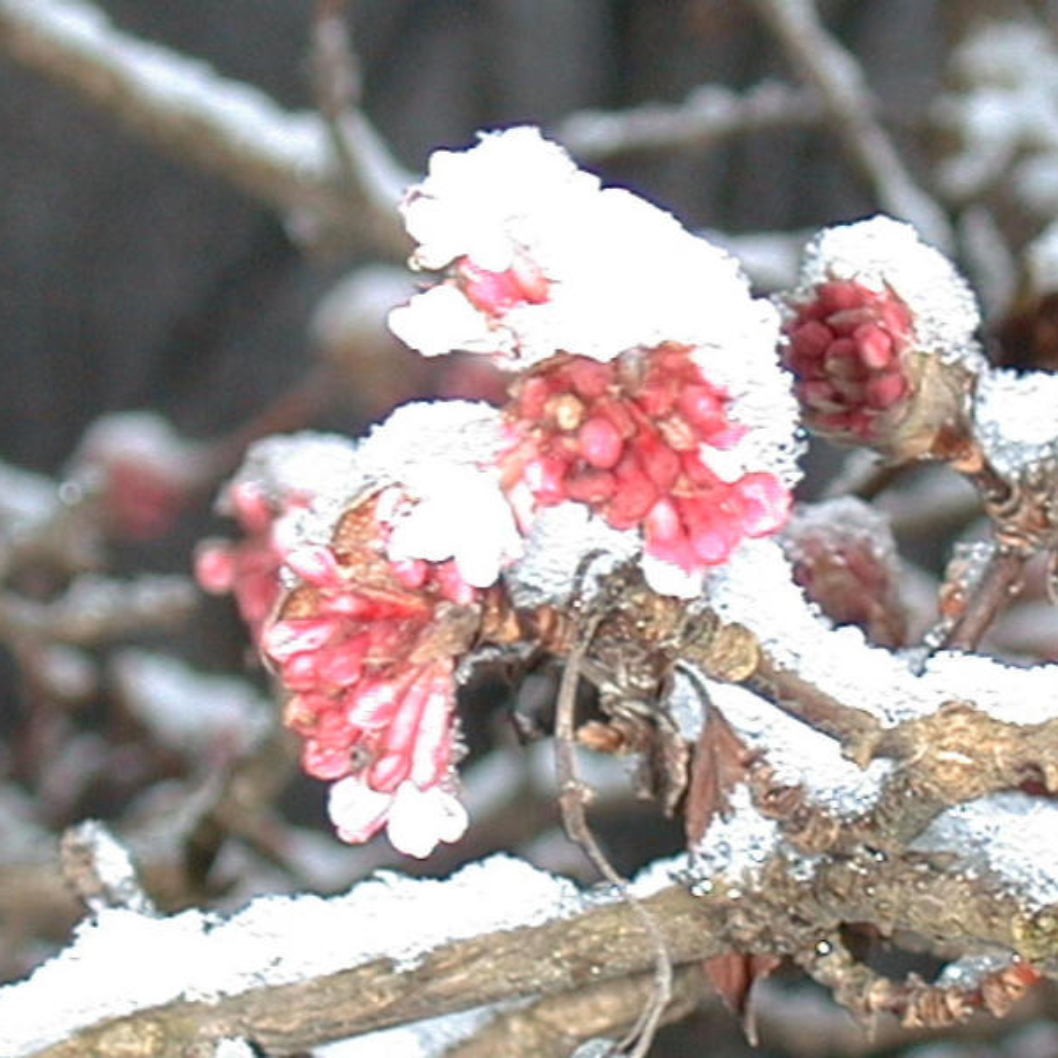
Input: The snow-capped bud located at (374, 600): more than 340 mm from the lens or not? Yes or no?
Output: no
Input: Which is at a greater distance from the camera, pixel (1055, 447) or pixel (709, 496)? Answer in a sentence.
Output: That would be pixel (1055, 447).
Input: What depth would a depth sensor at the camera report for pixel (432, 476)? I need it in millimetres. Tell me briefly.
Output: About 209 mm.
Input: Determine the distance from pixel (709, 496) to the snow-capped bud located at (374, 600). I need it in millimetres. Tell me briefly.
Output: Best guess: 27 mm.
Input: how far away is pixel (586, 556) from the camera in this shot
I need it in millimetres. Tell me briefly.
Output: Looks like 225 mm.
